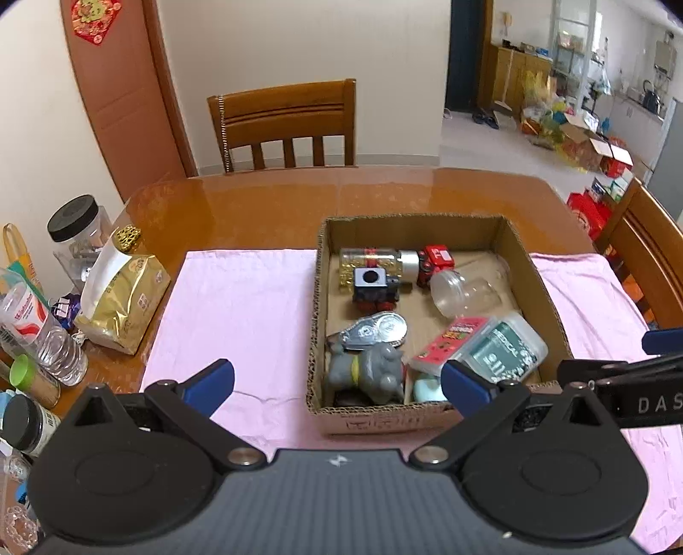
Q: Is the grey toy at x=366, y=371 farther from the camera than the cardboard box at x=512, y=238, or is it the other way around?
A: That's the cardboard box.
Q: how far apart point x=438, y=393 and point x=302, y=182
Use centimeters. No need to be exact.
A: My estimate is 46 centimeters.
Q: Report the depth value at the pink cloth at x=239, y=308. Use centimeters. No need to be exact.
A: Its depth is about 39 centimeters.
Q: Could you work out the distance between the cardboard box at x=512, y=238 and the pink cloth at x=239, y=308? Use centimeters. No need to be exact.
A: That's roughly 36 centimeters.
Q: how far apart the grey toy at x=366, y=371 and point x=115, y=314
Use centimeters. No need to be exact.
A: Roughly 31 centimeters in a straight line.
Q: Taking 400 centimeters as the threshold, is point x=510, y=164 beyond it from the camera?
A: No
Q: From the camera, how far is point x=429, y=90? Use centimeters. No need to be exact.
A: 169 centimeters, roughly.
